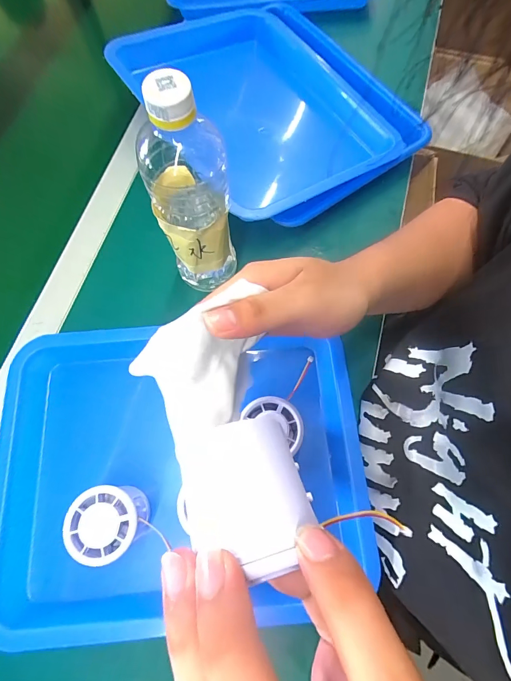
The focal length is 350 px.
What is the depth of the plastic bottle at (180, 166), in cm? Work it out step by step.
Endpoints: (151, 71), (223, 283)
True size ≈ 19.2 cm
Size in the image = √((223 − 151)² + (283 − 71)²) = 224 px
Distance from the camera = focal length × true size ÷ size in the image = 350 × 19.2 ÷ 224 = 30.0 cm
